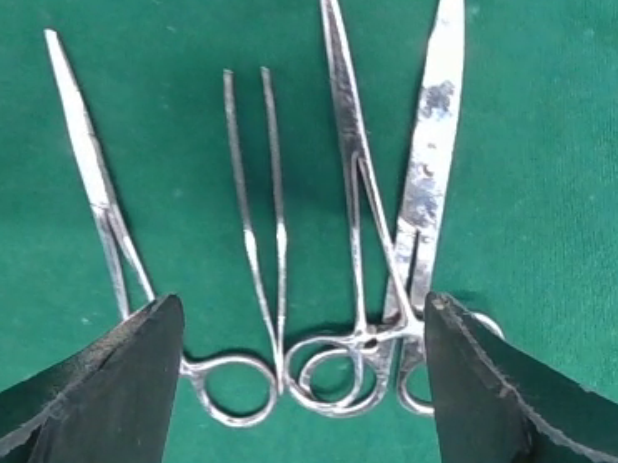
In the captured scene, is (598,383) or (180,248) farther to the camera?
(598,383)

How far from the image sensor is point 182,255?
174 mm

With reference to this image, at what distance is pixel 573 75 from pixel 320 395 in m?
0.12

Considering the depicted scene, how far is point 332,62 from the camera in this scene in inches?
5.81

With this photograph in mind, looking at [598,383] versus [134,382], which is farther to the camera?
[598,383]

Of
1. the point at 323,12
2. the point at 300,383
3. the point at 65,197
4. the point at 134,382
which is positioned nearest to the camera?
the point at 134,382

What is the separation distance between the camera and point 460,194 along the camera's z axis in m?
0.17

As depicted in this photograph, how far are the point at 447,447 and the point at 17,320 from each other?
123 mm

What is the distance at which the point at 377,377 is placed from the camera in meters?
0.20

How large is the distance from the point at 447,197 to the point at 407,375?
0.06 m

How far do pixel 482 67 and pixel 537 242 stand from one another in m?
0.05

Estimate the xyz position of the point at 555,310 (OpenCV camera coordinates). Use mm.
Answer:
(73, 23, 190)

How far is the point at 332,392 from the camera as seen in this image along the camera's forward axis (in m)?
0.20

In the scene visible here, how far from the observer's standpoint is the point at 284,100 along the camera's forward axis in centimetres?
15.3

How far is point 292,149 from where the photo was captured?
0.16 m

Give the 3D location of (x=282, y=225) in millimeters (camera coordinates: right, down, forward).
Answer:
(-7, -2, 169)

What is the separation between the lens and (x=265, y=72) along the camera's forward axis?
0.486ft

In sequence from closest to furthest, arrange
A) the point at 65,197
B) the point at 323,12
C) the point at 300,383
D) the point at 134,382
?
the point at 134,382 < the point at 323,12 < the point at 65,197 < the point at 300,383

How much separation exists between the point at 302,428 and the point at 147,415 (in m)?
0.10

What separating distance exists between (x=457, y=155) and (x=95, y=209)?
9.2 centimetres

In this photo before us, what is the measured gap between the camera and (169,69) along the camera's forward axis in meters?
0.15

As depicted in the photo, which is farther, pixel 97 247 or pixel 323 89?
pixel 97 247

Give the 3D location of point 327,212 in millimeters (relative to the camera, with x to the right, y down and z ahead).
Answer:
(5, -5, 169)
